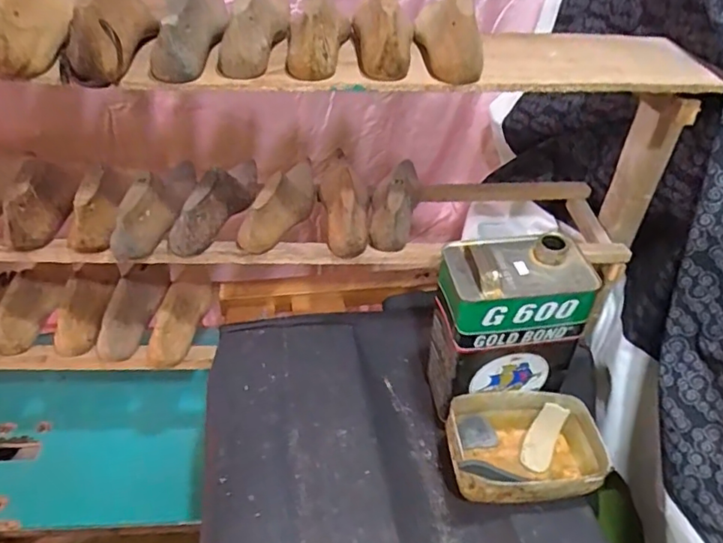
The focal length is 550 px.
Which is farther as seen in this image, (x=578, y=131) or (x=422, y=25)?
(x=578, y=131)

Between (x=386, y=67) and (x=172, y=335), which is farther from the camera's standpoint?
(x=172, y=335)

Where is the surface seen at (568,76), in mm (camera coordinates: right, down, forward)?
(237, -224, 627)

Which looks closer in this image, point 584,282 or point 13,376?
point 584,282

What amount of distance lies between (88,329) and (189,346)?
6.11 inches

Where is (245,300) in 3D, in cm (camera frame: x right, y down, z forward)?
(-19.8, 4.9, 93.1)

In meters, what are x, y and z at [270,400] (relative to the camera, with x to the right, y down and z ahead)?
(-0.127, 0.181, 0.764)

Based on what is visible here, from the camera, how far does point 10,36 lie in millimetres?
575

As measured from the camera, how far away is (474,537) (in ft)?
2.162

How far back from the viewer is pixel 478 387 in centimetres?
69.9

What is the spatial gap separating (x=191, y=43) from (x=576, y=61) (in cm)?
46.1

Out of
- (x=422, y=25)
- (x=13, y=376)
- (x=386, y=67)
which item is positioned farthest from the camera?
(x=13, y=376)

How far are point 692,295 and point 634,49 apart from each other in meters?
0.332

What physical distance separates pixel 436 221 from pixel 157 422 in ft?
2.528

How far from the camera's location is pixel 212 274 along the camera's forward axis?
1.006 m

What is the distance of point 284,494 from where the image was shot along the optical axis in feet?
2.185

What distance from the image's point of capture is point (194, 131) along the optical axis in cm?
111.1

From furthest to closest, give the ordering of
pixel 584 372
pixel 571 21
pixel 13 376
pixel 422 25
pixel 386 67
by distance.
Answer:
pixel 13 376 → pixel 571 21 → pixel 584 372 → pixel 422 25 → pixel 386 67

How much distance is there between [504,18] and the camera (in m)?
1.151

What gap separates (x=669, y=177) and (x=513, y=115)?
1.262 ft

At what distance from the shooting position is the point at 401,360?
2.806 feet

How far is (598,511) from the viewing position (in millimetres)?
1026

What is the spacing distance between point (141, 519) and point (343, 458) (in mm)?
432
